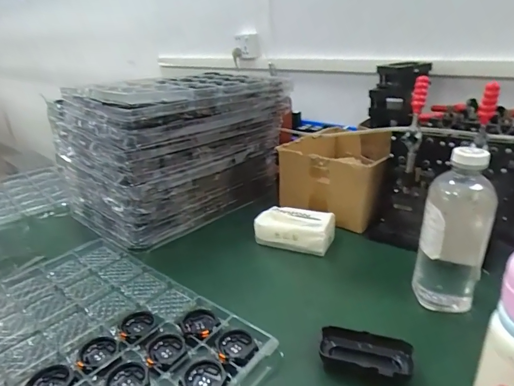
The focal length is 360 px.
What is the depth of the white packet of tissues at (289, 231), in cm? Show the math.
Edges: (253, 225), (334, 236)
True size ≈ 16.1 cm
Size in the image = √((334 - 253)² + (236 - 225)²) = 82 px
Distance = focal length · true size / size in the image = 360 · 16.1 / 82 = 70.7 cm
